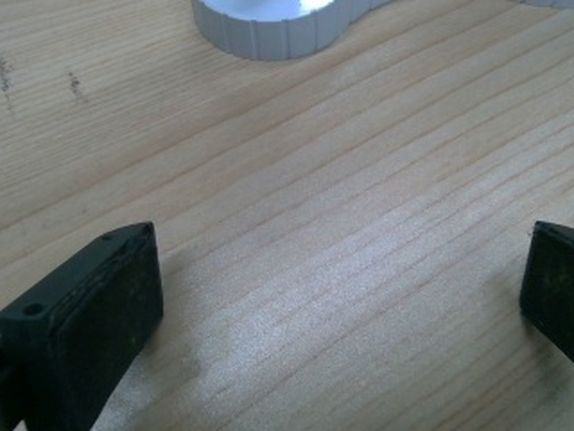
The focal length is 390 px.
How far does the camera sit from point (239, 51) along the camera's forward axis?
132 mm

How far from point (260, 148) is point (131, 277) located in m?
0.058

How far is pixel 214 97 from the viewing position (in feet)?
0.416

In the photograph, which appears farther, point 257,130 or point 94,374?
point 257,130

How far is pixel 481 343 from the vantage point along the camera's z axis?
3.59 inches

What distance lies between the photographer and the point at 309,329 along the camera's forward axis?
9.4 centimetres

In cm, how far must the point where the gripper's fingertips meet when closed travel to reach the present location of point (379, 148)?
3.2

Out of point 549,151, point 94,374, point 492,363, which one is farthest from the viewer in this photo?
point 549,151

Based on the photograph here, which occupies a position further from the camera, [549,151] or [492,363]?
[549,151]

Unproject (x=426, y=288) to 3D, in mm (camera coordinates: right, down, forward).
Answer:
(35, 18, 97)

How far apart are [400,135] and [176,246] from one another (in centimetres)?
7.3

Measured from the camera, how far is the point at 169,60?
5.31 inches

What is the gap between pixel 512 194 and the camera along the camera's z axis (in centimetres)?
10.8

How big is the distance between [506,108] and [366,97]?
0.044 metres

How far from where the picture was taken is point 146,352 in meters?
0.094

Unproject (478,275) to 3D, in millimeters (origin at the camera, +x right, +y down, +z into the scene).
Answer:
(49, 15, 98)

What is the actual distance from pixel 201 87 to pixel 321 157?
4.8 centimetres

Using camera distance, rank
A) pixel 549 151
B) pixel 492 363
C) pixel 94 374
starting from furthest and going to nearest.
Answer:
1. pixel 549 151
2. pixel 492 363
3. pixel 94 374

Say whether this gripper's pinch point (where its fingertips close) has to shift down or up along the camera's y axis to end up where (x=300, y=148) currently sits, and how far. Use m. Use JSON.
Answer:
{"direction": "up", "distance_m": 0.028}

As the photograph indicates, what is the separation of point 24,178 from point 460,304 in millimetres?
127

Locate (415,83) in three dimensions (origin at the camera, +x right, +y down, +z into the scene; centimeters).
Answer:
(4.2, -4.3, 12.7)

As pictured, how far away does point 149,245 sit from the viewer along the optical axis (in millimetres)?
80

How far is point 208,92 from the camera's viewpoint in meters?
0.128

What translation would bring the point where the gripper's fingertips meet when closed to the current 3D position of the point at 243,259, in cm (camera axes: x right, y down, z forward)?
(-2.4, 0.4, -1.0)

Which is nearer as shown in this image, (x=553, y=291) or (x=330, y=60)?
(x=553, y=291)

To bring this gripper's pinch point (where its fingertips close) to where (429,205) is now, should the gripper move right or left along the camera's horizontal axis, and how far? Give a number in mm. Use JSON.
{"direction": "right", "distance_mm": 27}

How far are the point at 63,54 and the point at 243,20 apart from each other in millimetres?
66
